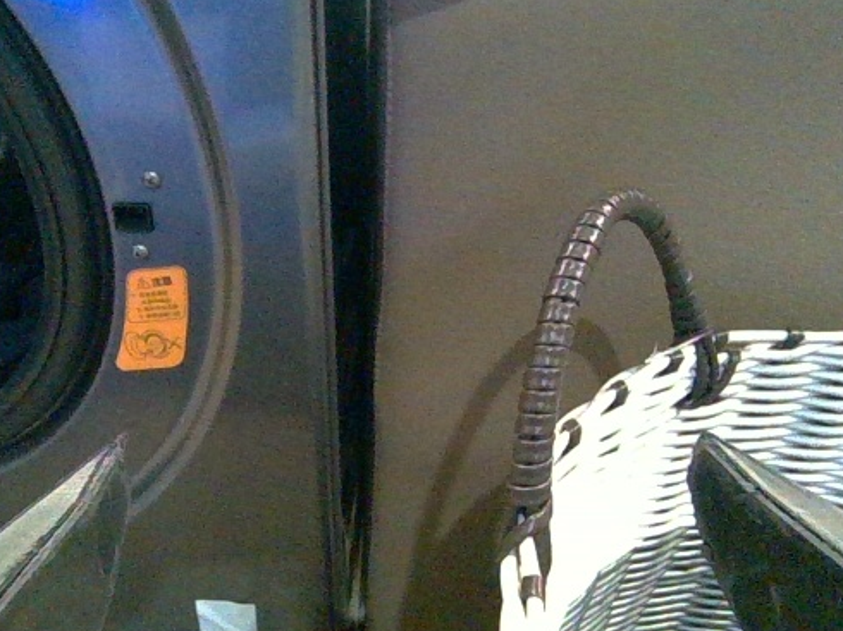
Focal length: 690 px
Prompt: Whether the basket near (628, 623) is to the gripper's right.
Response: Yes.

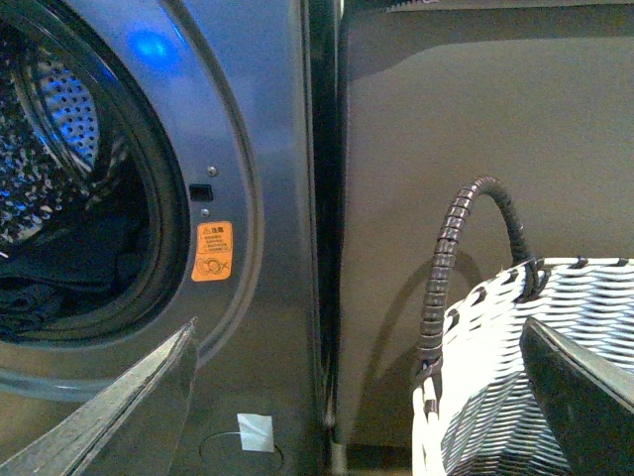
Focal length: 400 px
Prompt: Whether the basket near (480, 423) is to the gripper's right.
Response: Yes.

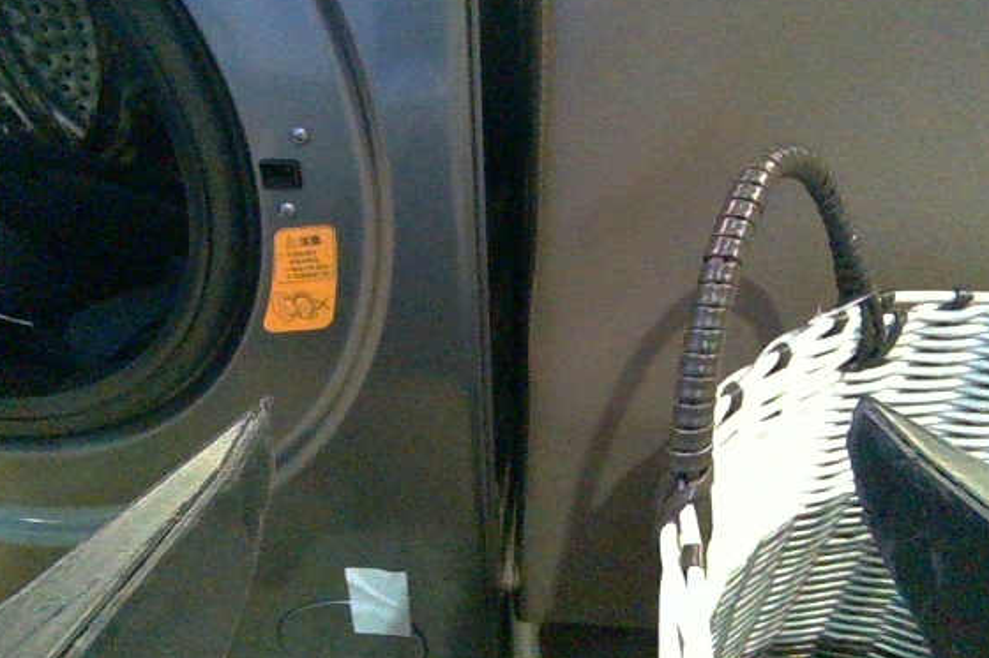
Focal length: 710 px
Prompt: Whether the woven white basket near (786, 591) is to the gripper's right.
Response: Yes.

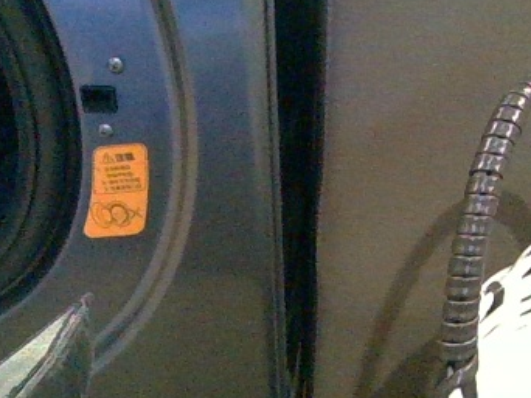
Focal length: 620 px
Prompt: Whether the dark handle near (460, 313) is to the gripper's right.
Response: Yes.

